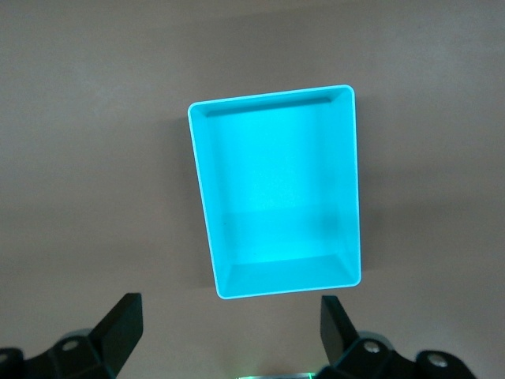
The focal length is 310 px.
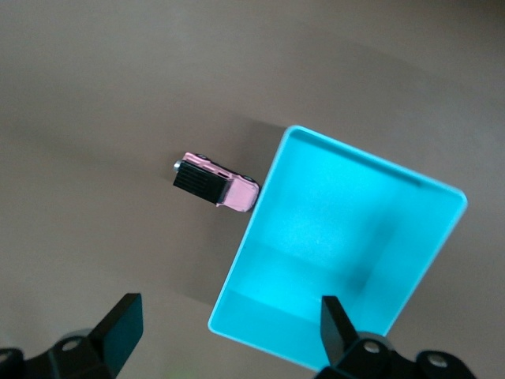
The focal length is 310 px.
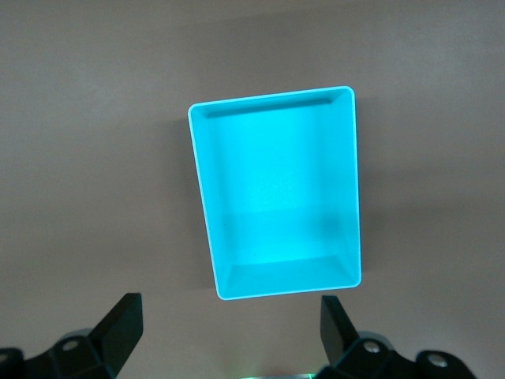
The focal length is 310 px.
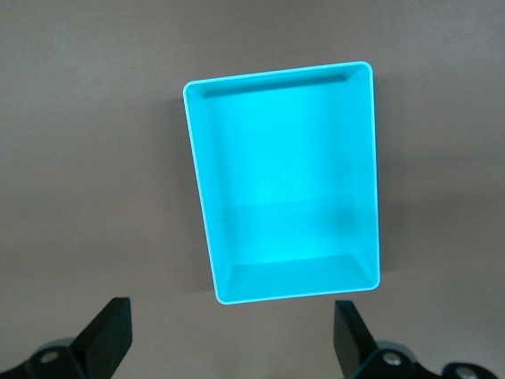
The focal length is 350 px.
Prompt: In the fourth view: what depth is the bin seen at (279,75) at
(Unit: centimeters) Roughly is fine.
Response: 45 cm

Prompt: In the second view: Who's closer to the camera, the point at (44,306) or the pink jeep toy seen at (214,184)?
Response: the pink jeep toy seen at (214,184)

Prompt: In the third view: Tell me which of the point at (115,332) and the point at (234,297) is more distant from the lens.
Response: the point at (234,297)

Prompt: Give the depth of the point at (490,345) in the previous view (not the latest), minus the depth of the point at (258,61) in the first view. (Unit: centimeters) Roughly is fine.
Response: 11 cm

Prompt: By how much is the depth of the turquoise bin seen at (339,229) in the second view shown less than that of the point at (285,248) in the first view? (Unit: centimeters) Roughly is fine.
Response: 10 cm

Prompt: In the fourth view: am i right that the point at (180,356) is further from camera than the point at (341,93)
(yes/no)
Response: yes

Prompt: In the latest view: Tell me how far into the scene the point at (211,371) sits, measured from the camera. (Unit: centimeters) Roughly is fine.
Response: 65 cm

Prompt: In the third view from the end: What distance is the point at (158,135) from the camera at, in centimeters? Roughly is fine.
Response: 48 cm

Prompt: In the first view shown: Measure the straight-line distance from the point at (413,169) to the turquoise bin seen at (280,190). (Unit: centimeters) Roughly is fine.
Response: 24 cm

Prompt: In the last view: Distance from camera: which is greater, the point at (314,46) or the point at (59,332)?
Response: the point at (59,332)

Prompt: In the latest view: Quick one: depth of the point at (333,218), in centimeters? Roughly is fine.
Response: 57 cm

